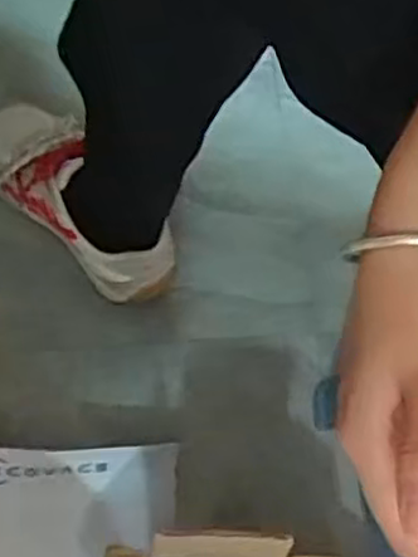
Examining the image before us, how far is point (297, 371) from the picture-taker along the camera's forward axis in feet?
2.585

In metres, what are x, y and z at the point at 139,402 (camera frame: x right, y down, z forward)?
(-0.063, 0.112, 0.769)

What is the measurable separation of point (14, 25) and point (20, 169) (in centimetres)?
25.6

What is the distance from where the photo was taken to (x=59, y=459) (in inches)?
27.77

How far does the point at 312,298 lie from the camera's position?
0.815m

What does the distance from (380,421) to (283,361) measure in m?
0.500

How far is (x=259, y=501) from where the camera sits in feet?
2.434

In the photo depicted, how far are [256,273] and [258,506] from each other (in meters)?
0.217

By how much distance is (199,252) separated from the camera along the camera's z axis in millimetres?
824

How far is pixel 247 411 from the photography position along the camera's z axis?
0.774 meters

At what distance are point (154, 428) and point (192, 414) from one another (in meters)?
0.036

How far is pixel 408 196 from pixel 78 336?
1.726 ft

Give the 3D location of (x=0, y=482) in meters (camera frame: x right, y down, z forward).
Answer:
(-0.170, 0.165, 0.697)

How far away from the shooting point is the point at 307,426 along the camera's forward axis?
0.767m

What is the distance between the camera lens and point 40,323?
776 millimetres

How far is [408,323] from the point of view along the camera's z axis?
284 millimetres

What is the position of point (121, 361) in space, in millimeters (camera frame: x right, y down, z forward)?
(-81, 75, 780)

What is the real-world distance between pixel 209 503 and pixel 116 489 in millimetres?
82
